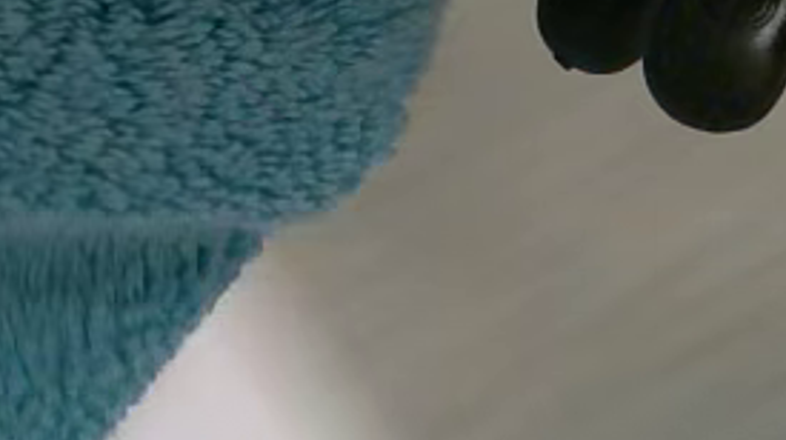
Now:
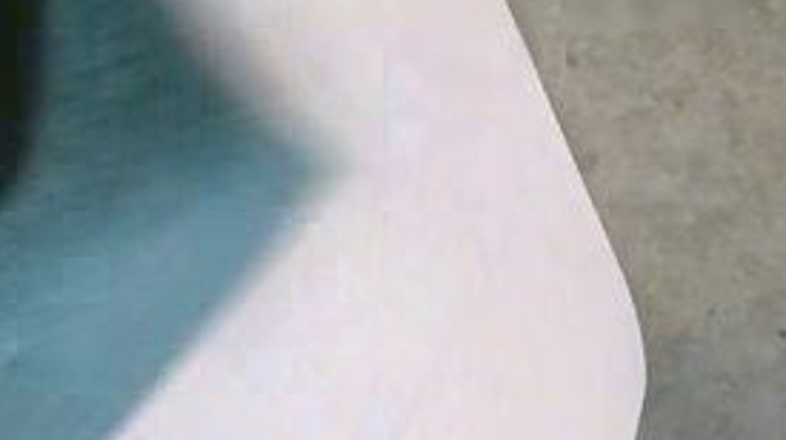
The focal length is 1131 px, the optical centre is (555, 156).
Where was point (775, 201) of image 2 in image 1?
[461, 426]
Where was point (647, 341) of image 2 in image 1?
out of view
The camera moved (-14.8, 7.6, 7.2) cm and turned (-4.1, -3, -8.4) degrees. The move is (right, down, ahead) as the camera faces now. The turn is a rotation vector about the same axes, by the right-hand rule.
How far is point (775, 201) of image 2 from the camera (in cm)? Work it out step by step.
In image 1: (461, 426)
Lens distortion: small
With the camera's turn undone = (461, 426) rotated by (4.1, 3, 8.4) degrees = (489, 329)
Shift in x = 489 - 775 = -286 px
Pixels from centre = 489 - 555 = -66 px
Depth = (focal length × move right - pixels from centre × move ahead) / shift = (1131 × (-14.8) - (-66) × 7.2) / (-286) = (-16738.8 - (-475.2)) / (-286) = -16263.6 / (-286) = 56.9 cm
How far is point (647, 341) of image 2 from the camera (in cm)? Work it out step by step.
In image 1: out of view, so can't triangulate
Depth by eye ≈ 60.3 cm
